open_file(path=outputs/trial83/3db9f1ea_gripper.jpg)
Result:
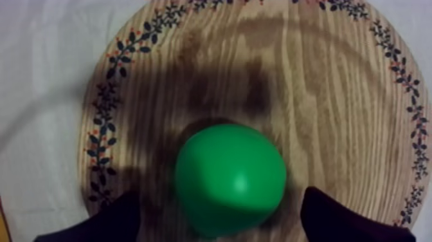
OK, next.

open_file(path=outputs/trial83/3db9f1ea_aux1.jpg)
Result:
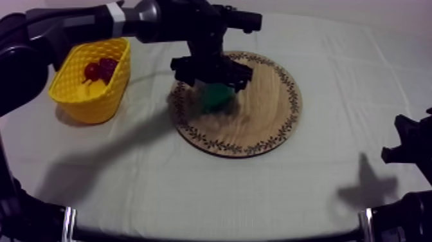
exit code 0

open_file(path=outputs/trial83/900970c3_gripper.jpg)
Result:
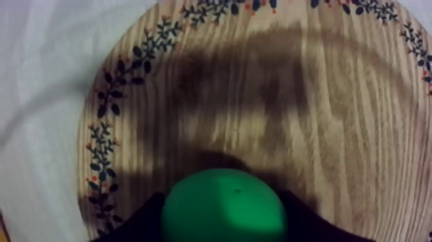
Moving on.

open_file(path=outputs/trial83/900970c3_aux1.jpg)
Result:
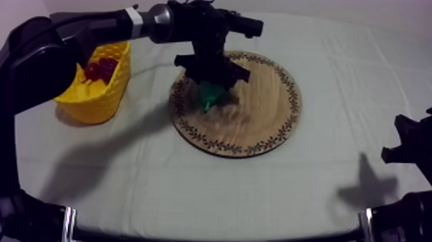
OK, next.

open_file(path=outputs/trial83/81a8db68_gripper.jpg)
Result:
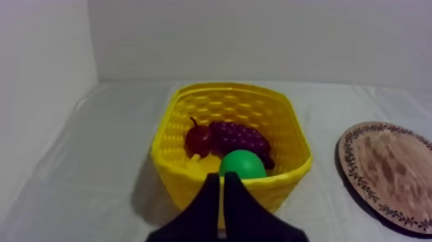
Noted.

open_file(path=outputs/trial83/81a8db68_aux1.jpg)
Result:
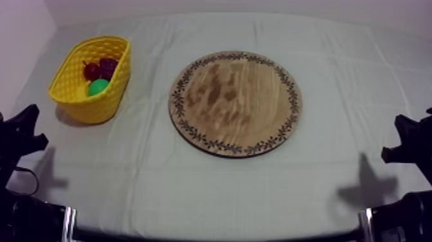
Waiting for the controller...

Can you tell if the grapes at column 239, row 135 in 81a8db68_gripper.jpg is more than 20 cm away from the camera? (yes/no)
yes
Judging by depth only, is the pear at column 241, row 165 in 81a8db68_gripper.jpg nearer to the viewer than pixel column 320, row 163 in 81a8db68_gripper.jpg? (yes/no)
yes
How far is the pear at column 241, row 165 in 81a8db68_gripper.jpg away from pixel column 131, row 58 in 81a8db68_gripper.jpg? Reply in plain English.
Just about 52.6 cm.
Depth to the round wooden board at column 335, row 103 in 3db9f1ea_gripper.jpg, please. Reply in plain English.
18.7 cm.
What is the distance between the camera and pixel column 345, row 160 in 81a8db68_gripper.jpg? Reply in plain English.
Somewhere near 41.6 cm.
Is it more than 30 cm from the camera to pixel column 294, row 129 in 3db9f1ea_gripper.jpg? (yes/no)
no
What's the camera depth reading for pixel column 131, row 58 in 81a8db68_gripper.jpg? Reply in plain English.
I'd say 69.4 cm.
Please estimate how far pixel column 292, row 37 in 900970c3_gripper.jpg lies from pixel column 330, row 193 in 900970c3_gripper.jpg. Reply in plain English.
My estimate is 11.1 cm.
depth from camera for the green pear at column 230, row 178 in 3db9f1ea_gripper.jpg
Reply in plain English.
13.5 cm, roughly.
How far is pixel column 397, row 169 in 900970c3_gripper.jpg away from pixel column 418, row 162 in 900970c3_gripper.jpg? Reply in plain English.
Best guess: 2.3 cm.
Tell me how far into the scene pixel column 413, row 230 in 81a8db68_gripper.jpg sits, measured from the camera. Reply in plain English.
Its depth is about 26.5 cm.
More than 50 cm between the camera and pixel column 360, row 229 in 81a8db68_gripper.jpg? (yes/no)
no
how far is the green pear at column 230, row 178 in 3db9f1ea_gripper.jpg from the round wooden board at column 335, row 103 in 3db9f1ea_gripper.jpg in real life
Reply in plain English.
It comes to 11.4 cm.
